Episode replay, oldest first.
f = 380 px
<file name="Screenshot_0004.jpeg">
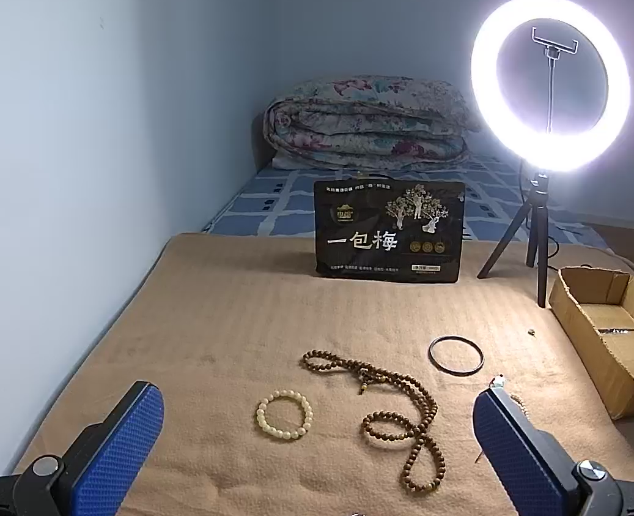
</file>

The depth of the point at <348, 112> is 120.7 centimeters.
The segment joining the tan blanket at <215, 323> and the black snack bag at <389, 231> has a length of 30.0 centimeters.
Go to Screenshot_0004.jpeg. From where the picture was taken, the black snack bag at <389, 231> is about 59.1 centimeters away.
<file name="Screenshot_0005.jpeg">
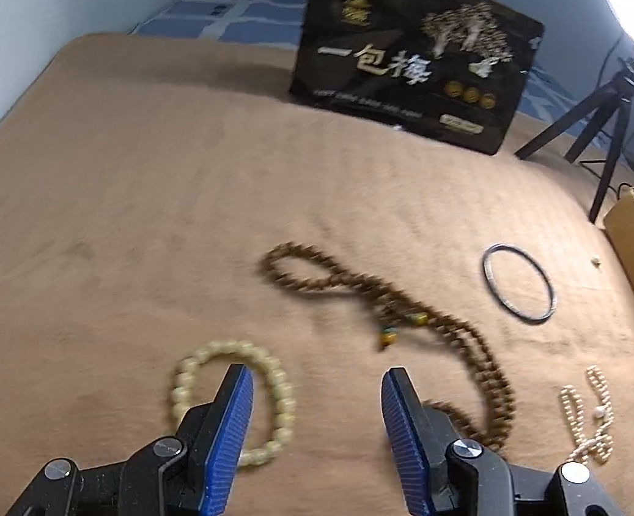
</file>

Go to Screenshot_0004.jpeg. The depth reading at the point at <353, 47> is 145.8 centimeters.
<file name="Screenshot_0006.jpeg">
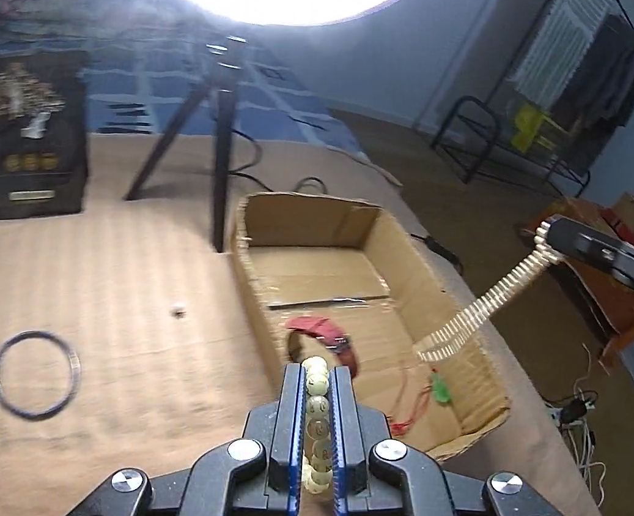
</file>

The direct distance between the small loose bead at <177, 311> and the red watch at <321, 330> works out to 12.6 centimeters.
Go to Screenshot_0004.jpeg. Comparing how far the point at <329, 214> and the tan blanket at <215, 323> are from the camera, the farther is the point at <329, 214>.
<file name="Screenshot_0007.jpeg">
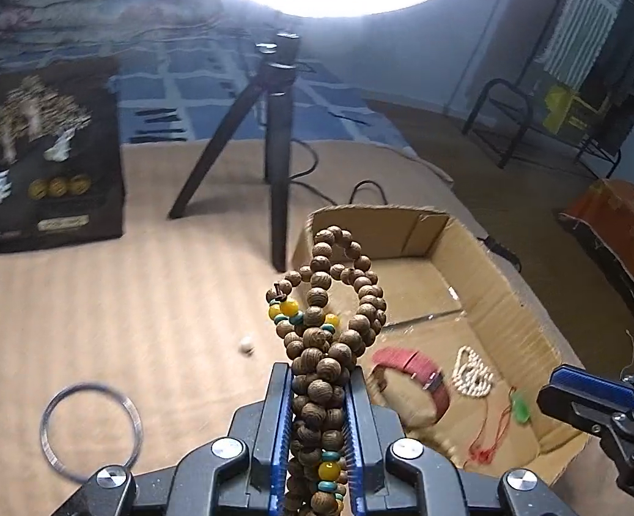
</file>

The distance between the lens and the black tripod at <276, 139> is 30.1 centimeters.
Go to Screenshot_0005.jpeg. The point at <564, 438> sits 18.4 centimeters from the camera.
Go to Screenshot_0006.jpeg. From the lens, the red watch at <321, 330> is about 25.8 centimeters away.
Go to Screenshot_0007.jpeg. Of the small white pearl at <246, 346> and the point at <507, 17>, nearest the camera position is the small white pearl at <246, 346>.
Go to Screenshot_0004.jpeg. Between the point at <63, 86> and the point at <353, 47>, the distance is 137.1 centimeters.
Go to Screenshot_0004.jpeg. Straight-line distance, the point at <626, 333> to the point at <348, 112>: 104.9 centimeters.
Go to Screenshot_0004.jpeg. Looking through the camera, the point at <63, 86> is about 37.5 centimeters away.
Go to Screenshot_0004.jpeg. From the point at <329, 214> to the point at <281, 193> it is 51.4 centimeters.
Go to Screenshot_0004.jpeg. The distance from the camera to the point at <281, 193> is 107.4 centimeters.
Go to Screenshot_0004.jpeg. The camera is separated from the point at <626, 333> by 42.8 centimeters.
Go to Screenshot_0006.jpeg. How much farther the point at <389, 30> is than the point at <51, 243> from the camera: 133.1 centimeters.
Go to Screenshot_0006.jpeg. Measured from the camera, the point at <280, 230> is 38.3 centimeters away.
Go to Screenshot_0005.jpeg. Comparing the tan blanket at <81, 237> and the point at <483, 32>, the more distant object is the point at <483, 32>.
